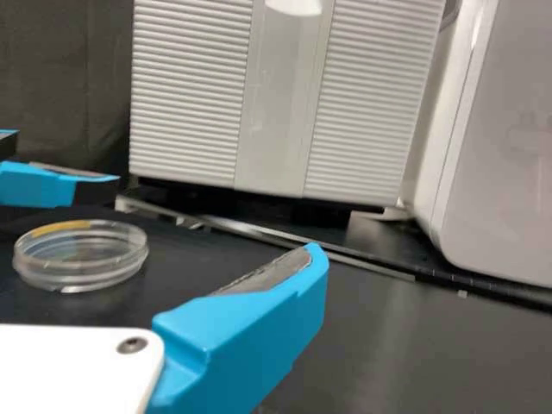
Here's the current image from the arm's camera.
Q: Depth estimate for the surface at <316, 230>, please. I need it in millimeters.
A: 464mm
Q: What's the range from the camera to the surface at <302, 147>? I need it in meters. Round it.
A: 0.44m
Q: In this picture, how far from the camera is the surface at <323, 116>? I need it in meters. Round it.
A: 0.43m
